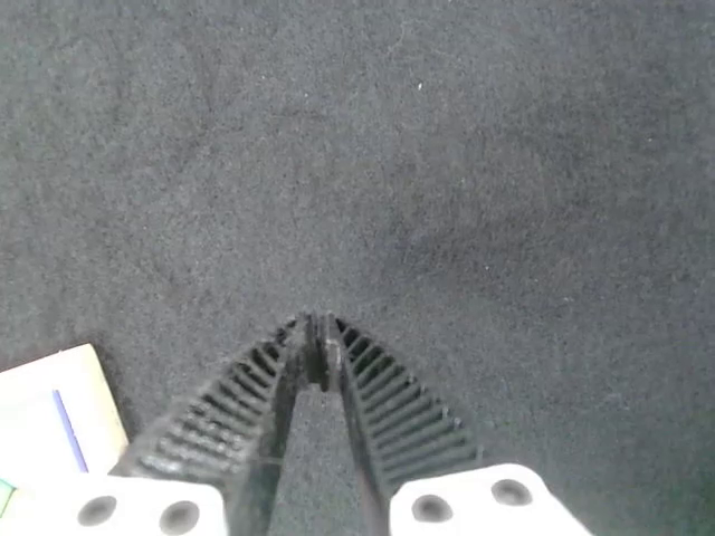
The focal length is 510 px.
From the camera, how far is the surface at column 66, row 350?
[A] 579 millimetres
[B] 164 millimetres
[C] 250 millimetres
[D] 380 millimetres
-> B
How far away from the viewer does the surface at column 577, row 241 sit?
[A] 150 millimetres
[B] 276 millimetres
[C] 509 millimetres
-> A
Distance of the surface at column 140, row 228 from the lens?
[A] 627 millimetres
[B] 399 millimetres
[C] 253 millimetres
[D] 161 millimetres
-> D
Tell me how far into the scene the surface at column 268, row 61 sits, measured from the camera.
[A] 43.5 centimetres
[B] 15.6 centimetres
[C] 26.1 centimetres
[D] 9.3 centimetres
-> B
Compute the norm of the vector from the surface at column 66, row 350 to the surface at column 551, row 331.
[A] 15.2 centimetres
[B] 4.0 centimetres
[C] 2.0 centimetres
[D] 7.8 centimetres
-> A
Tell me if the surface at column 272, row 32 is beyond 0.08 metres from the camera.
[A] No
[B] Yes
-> B
